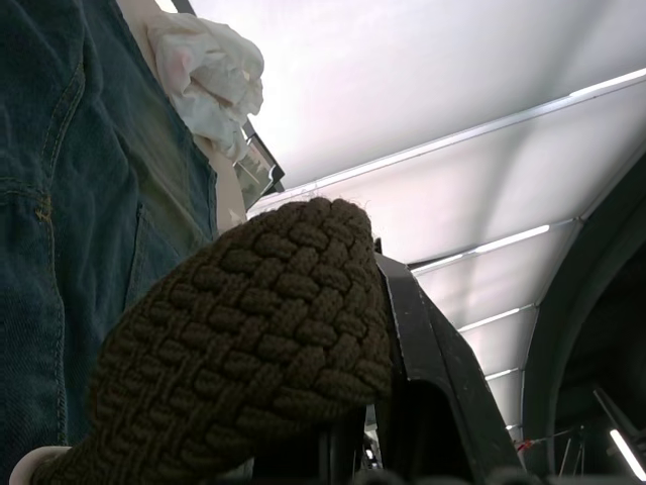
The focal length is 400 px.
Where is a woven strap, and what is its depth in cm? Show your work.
Position in the image: (256, 344)
Opposite edges: (166, 277), (251, 456)
Size in pixels = sqrt((251 - 166)**2 + (456 - 277)**2) = 198 px
Physical size ~ 3.2 cm
Depth = focal length * physical size / size in pixels = 400 * 3.2 / 198 = 6.5 cm
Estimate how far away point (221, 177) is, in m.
0.658
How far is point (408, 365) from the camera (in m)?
0.062
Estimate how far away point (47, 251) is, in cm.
19.6
